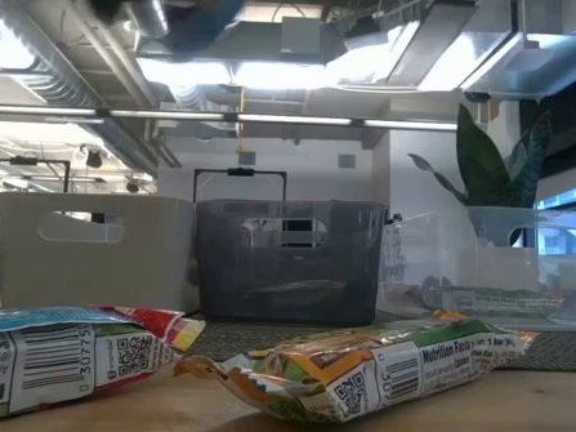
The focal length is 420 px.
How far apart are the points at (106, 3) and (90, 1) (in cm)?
1.1
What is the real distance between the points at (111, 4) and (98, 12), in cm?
1.9
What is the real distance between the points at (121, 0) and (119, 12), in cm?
2.0
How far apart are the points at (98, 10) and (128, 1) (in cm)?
2.4
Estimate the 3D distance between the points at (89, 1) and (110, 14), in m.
0.01
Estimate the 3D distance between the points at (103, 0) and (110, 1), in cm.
0.4
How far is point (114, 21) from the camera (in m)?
0.27
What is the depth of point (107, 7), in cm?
24.9
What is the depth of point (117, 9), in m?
0.26
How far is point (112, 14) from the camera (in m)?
0.26
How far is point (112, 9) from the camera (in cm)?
25.1
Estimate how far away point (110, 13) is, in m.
0.26
